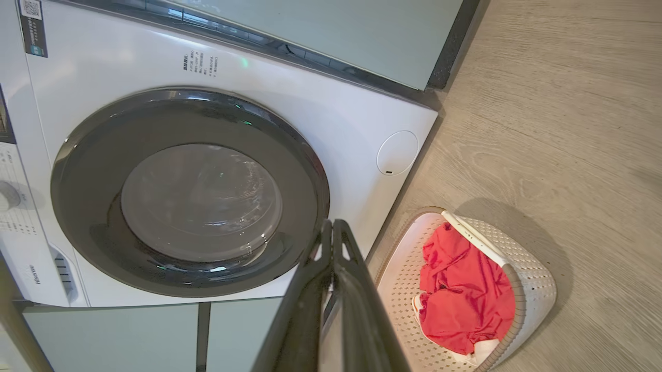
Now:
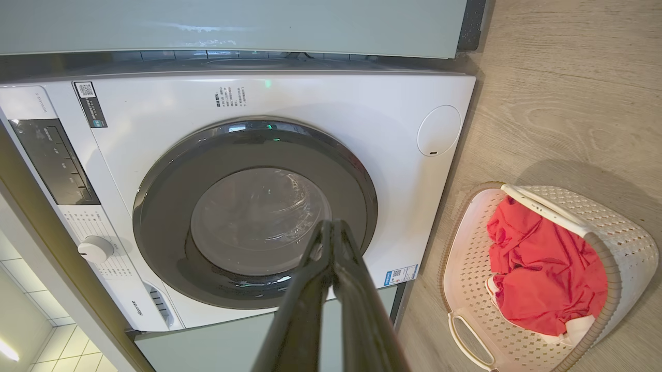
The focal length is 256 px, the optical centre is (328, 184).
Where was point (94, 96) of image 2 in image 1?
[39, 18]
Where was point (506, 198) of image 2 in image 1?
[443, 224]
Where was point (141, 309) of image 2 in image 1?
[39, 277]
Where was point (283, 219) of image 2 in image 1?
[227, 206]
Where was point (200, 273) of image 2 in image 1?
[120, 247]
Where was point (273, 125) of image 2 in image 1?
[240, 104]
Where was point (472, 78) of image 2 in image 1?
[435, 113]
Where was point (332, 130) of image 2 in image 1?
[299, 127]
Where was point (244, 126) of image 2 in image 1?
[208, 97]
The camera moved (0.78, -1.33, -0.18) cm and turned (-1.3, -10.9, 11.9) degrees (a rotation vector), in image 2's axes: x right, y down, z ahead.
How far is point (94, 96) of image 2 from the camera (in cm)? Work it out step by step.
In image 1: (39, 18)
Lens distortion: too large to triangulate
Depth ≈ 37.3 cm
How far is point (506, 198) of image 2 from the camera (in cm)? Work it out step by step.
In image 1: (443, 224)
Lens distortion: small
Corrected for the turn = (443, 224) rotated by (1.3, 10.9, -11.9) degrees = (513, 190)
Shift in y = 190 - 198 = -8 px, too small to triangulate
Depth ≈ 39.0 cm
